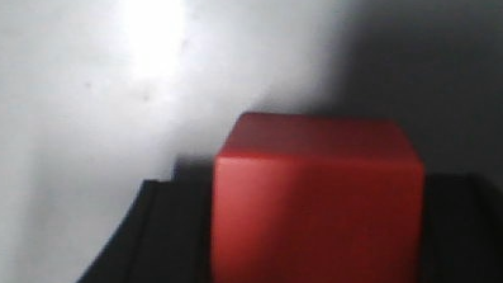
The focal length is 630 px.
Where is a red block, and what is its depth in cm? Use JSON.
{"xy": [316, 229], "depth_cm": 10.6}
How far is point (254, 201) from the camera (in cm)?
10.5
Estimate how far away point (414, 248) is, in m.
0.107
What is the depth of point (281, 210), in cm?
10.5
